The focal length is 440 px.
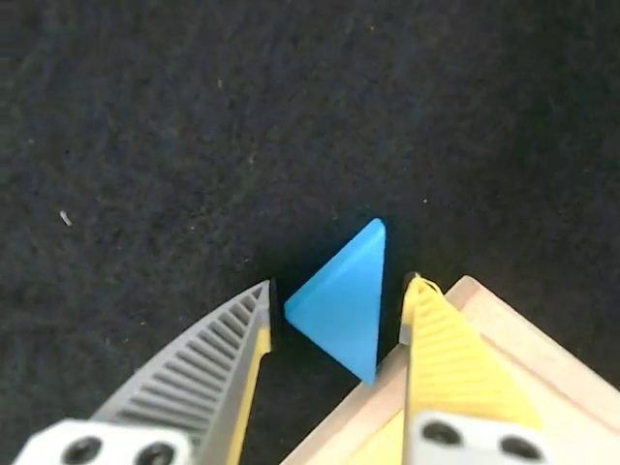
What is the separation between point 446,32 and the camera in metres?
0.09

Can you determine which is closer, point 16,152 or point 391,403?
point 16,152

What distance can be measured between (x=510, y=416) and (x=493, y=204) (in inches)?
1.95

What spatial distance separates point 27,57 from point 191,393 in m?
0.07

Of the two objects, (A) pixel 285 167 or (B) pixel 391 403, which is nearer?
(A) pixel 285 167

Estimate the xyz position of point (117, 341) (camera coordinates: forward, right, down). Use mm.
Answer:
(113, -46, 29)

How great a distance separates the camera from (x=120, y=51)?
0.293 feet

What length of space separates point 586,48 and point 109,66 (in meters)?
0.10

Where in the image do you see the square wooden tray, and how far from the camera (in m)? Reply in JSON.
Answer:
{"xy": [504, 334], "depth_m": 0.120}

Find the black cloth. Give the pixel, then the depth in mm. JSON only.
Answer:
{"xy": [145, 116], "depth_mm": 94}

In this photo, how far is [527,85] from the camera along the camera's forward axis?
0.10 meters

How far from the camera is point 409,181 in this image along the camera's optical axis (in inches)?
4.09

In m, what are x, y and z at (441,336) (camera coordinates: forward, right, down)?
(0.100, 0.032, 0.025)

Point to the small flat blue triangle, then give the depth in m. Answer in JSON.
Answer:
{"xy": [341, 308], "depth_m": 0.108}

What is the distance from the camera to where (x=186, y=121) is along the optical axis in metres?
0.10

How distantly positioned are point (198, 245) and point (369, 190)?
1.69 inches

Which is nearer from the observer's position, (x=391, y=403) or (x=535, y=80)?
(x=535, y=80)

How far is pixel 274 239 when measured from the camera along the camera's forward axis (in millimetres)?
106

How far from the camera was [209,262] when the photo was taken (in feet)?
0.35

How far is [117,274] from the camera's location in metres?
0.11
